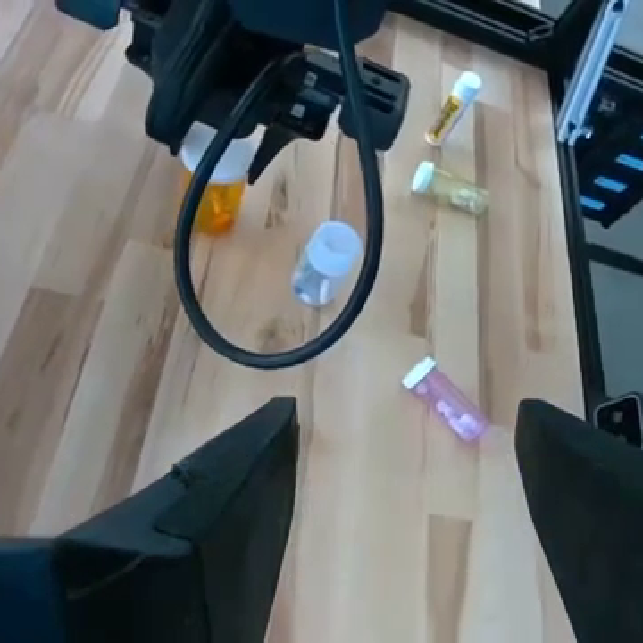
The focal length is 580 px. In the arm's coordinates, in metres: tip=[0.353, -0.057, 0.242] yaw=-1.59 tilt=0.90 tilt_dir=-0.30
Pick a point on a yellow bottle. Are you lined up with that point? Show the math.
Yellow bottle: pixel (217, 213)
Spot straight below the gripper: (235, 570)
Offset right in the image ~ -0.040 m
Offset up in the image ~ 0.224 m
Image right, in the arm's axes = (cos(yaw), sin(yaw)) = (cos(-1.59), sin(-1.59)) = (-0.019, -1.000)
Image up, in the arm's axes = (-sin(yaw), cos(yaw)) = (1.000, -0.019)
Move = offset right * image right + offset up * image up = -0.040 * (-0.019, -1.000) + 0.224 * (1.000, -0.019) = (0.225, 0.036) m
New position = tip + move = (0.353, -0.057) + (0.225, 0.036) = (0.578, -0.021) m
Length of the move = sqrt(0.225**2 + 0.036**2) = 0.228 m
Lined up (within 0.02 m)? 0.228 >= 0.02, so no
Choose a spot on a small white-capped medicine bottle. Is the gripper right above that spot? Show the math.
Small white-capped medicine bottle: pixel (333, 250)
Spot straight below the gripper: (235, 570)
Offset right in the image ~ 0.033 m
Offset up in the image ~ 0.184 m
Image right, in the arm's axes = (cos(yaw), sin(yaw)) = (cos(-1.59), sin(-1.59)) = (-0.019, -1.000)
Image up, in the arm's axes = (-sin(yaw), cos(yaw)) = (1.000, -0.019)
Move = offset right * image right + offset up * image up = 0.033 * (-0.019, -1.000) + 0.184 * (1.000, -0.019) = (0.183, -0.036) m
New position = tip + move = (0.353, -0.057) + (0.183, -0.036) = (0.536, -0.093) m
Length of the move = sqrt(0.183**2 + (-0.036)**2) = 0.187 m
Lined up (within 0.02 m)? 0.187 >= 0.02, so no
